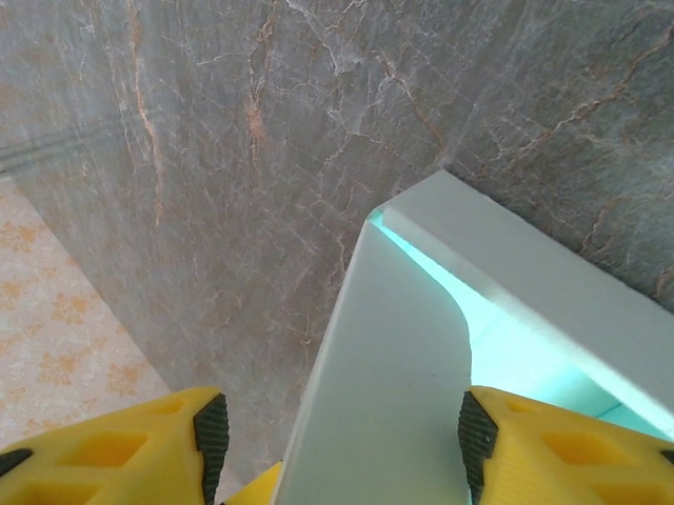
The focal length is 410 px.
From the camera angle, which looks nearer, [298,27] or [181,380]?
[298,27]

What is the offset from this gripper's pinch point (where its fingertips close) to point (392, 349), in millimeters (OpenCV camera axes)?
(13, -9, 13)

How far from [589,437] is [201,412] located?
6.9 cm

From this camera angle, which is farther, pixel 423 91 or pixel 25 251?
pixel 25 251

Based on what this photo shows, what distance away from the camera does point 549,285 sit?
0.117 meters

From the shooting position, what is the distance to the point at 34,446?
64 millimetres

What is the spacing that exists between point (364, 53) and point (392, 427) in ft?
0.410

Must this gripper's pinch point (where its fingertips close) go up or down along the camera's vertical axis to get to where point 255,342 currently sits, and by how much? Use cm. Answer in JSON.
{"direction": "down", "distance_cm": 4.1}

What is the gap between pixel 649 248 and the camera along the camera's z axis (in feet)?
0.396

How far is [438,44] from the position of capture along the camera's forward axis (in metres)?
0.131

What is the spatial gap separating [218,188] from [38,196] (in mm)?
463

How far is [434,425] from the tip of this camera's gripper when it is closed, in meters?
0.022

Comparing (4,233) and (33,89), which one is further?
(4,233)

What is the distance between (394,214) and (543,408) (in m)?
0.067

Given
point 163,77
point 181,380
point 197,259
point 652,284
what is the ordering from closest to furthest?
point 652,284 < point 163,77 < point 197,259 < point 181,380

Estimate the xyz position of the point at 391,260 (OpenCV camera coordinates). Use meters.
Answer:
(0.016, 0.004, 0.131)

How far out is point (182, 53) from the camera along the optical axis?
0.214 meters

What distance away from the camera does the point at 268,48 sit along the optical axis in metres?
0.176

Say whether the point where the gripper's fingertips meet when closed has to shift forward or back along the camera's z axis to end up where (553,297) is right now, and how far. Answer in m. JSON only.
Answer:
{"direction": "forward", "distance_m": 0.020}

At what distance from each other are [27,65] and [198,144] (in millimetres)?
242

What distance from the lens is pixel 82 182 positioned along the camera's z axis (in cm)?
41.9

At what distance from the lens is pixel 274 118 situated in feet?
0.639

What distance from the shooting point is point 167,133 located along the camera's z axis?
26.3cm

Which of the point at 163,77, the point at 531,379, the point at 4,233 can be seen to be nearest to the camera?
the point at 531,379

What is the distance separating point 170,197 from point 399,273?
0.233 m

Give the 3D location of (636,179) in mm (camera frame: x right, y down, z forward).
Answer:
(83, -20, 114)

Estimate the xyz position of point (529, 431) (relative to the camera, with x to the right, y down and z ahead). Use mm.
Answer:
(31, 30, 68)
